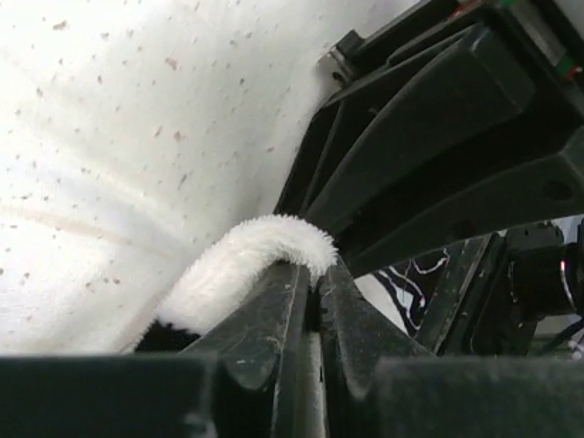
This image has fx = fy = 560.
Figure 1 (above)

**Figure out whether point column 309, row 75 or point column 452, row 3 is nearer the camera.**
point column 452, row 3

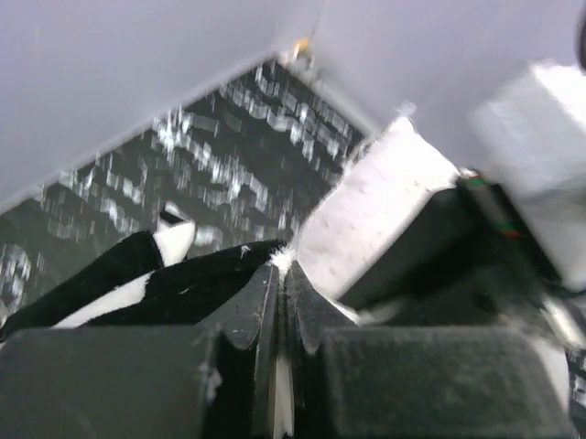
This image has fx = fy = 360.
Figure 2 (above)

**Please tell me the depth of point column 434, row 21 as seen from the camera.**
19.7 inches

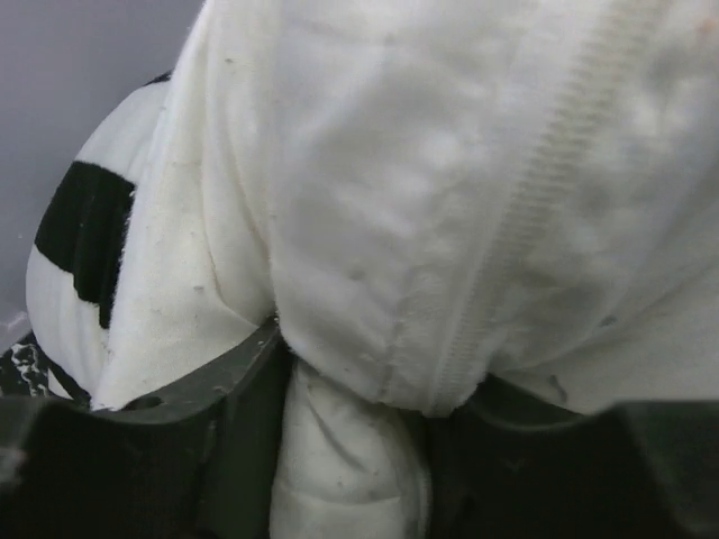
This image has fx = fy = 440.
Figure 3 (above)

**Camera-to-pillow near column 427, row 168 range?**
2.8 inches

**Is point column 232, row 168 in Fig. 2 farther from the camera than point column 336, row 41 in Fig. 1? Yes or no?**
yes

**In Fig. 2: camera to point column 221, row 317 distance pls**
3.4 inches

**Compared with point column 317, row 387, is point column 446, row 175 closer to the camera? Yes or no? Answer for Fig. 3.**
yes

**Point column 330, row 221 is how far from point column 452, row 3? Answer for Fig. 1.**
2.9 inches

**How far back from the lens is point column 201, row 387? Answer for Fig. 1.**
1.5 inches

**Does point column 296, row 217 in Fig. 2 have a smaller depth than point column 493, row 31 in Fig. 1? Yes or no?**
no

